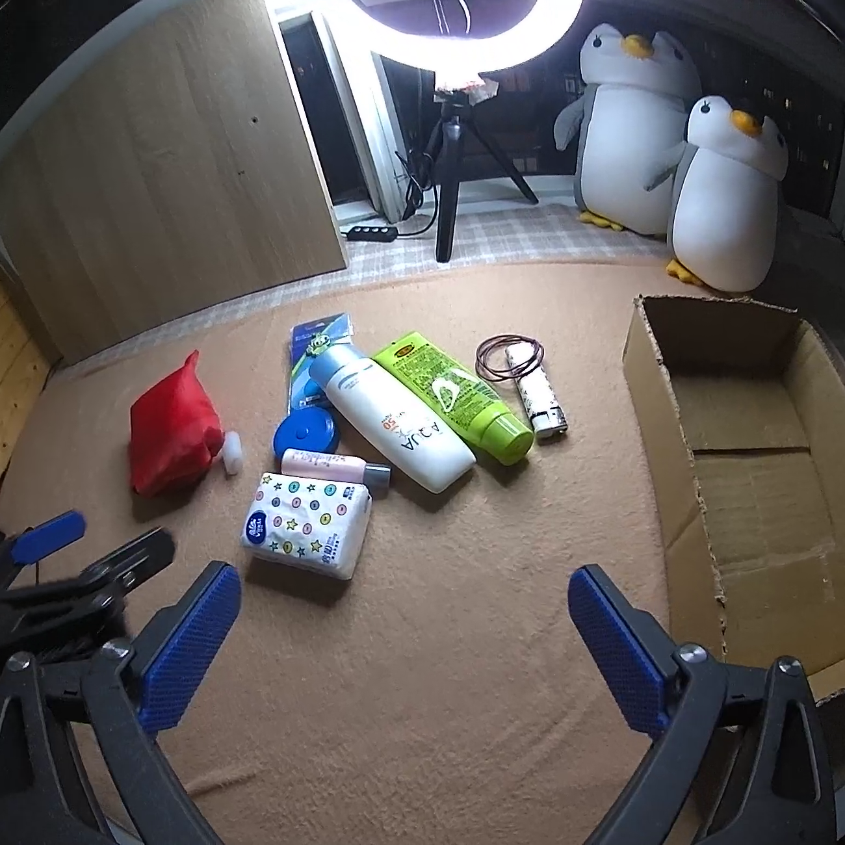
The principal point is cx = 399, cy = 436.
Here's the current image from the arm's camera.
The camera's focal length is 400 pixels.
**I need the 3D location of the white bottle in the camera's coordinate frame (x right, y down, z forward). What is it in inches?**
(-0.1, -0.7, 10.1)

